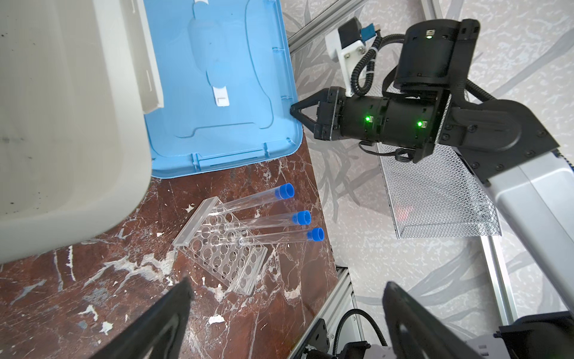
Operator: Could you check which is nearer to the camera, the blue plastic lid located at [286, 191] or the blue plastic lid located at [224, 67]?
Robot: blue plastic lid located at [286, 191]
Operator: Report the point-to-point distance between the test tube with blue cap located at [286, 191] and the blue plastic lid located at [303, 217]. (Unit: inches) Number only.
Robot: 1.6
